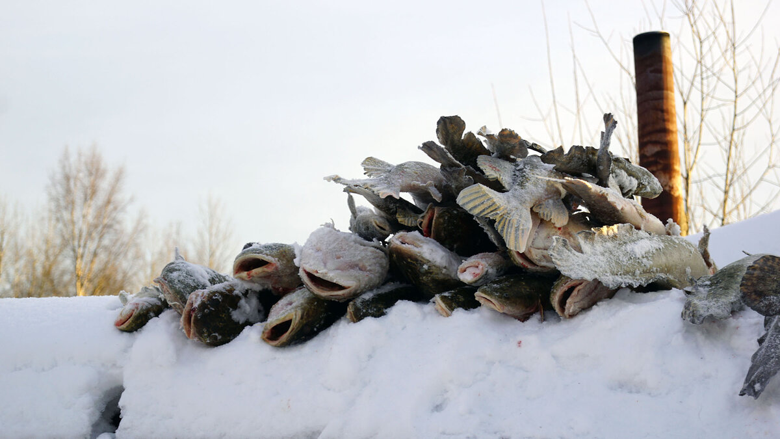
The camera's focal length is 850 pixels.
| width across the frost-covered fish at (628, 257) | 0.12m |
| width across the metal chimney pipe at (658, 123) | 0.14m |
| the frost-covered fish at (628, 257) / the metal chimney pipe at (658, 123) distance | 1.63m |
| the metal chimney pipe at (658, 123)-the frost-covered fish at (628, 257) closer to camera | the frost-covered fish |
